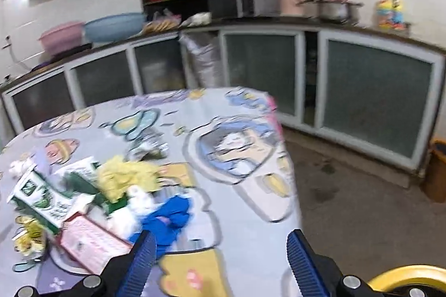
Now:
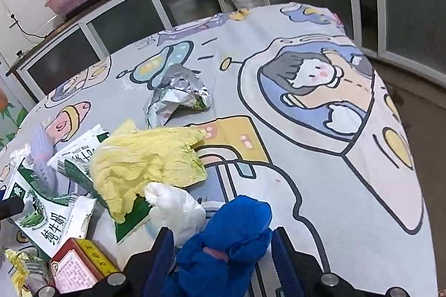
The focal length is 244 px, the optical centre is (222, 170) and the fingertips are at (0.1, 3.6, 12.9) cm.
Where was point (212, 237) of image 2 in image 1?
[162, 212]
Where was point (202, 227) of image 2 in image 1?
[156, 212]
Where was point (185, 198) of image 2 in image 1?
[149, 195]
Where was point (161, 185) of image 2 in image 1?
[138, 187]
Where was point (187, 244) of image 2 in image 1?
[148, 216]
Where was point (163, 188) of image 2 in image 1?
[139, 188]
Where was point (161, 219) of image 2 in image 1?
[136, 203]
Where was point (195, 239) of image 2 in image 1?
[152, 213]
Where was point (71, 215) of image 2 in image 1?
[74, 203]
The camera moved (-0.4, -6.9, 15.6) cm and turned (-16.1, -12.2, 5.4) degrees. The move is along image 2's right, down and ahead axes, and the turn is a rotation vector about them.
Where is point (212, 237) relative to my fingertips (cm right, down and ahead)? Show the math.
Same point in image 1: (162, 212)
Lens distortion: small
With the camera's turn undone = (162, 212) rotated by (16.1, 12.2, -5.4) degrees = (217, 145)
Disparity in y = 145 - 237 = -92 px
Pixels from centre = 145 - 170 = -25 px
Depth = (focal length * move down - pixels from centre * move ahead) / disparity = (244 * (-6.9) - (-25) * 15.6) / (-92) = (-1683.6 - (-390)) / (-92) = -1293.6 / (-92) = 14.1 cm
Right of the camera ~ -0.6 cm
Down from the camera ~ 4.0 cm
From the fingertips = (right, down, depth) - fingertips = (-0.6, 4.0, 14.1) - (0.1, 3.6, 12.9) = (-0.7, 0.4, 1.2) cm
Would closing now pinch that exact spot? maybe
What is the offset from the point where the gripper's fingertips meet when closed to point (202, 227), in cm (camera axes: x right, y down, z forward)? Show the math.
Same point in image 1: (156, 212)
Lens distortion: small
With the camera's turn undone = (156, 212) rotated by (16.1, 12.2, -5.4) degrees = (211, 146)
Disparity in y = 146 - 227 = -81 px
Pixels from centre = 146 - 170 = -24 px
Depth = (focal length * move down - pixels from centre * move ahead) / disparity = (244 * (-6.9) - (-24) * 15.6) / (-81) = (-1683.6 - (-374.4)) / (-81) = -1309.2 / (-81) = 16.2 cm
Right of the camera = (x - centre x) * depth / focal length = (202 - 222) * 16.2 / 244 = -1.3 cm
Down from the camera = (y - centre y) * depth / focal length = (227 - 170) * 16.2 / 244 = 3.8 cm
From the fingertips = (right, down, depth) - fingertips = (-1.3, 3.8, 16.2) - (0.1, 3.6, 12.9) = (-1.4, 0.2, 3.3) cm
Would closing now pinch that exact spot? no
